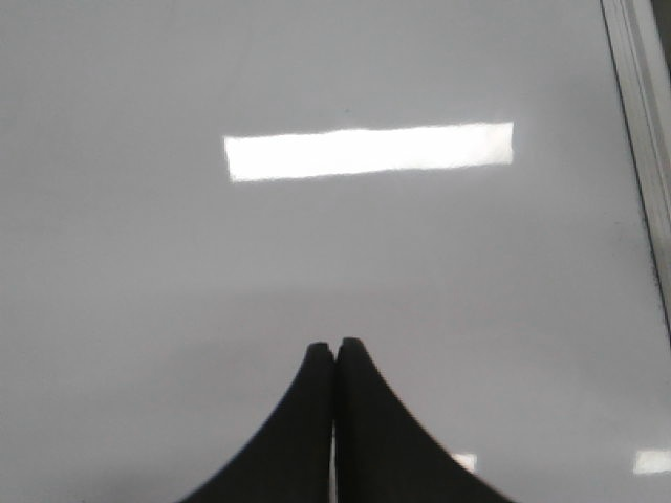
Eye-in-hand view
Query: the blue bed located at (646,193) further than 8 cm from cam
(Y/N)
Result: This photo doesn't show any blue bed.
Query: distance camera the whiteboard located at (209,274)
Measure in centimeters.
Result: From the viewpoint of this photo, the whiteboard located at (209,274) is 20 cm away.
Query: Looking at this photo, what's the depth of the point at (635,40) (centimeters)?
Result: From the viewpoint of this photo, the point at (635,40) is 22 cm away.
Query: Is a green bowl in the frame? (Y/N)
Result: N
